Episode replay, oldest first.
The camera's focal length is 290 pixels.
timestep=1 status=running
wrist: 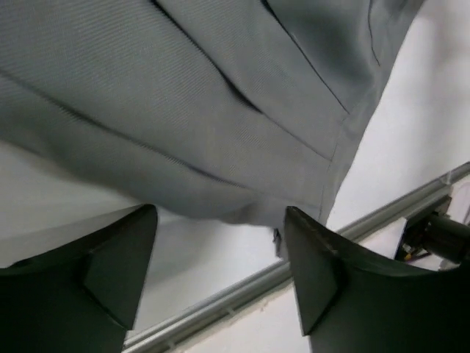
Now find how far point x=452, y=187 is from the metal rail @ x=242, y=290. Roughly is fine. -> approx. 51 centimetres
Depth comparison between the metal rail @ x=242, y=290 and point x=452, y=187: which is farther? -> point x=452, y=187
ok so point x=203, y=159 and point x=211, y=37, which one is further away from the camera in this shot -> point x=203, y=159
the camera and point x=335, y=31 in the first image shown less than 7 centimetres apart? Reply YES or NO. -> NO
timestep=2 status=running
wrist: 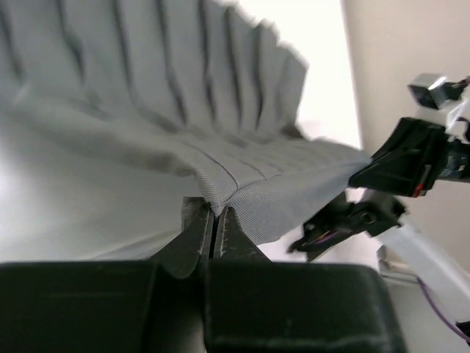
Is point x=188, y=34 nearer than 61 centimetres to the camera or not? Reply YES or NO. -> YES
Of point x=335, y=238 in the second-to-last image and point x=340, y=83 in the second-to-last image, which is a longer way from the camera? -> point x=340, y=83 in the second-to-last image
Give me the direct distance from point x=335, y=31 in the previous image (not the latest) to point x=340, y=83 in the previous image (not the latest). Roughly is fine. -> approx. 5 centimetres
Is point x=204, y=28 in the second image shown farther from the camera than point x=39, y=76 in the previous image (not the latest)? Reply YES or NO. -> YES
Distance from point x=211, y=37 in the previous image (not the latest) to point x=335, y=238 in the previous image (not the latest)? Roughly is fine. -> approx. 10 centimetres
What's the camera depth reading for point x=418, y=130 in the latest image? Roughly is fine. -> approx. 39 centimetres
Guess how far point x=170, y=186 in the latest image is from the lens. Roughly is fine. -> approx. 38 centimetres
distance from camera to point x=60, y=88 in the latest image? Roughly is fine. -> approx. 27 centimetres
